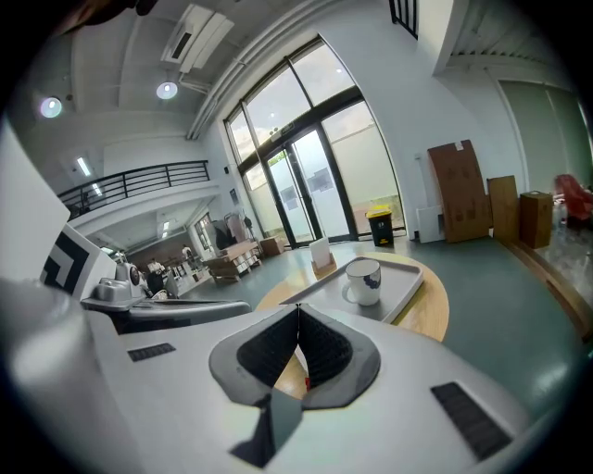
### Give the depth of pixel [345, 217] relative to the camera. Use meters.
2.62 m

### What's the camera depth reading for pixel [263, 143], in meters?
2.92 m

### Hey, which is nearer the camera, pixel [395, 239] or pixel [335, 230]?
pixel [395, 239]

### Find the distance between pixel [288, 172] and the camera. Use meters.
2.96 m

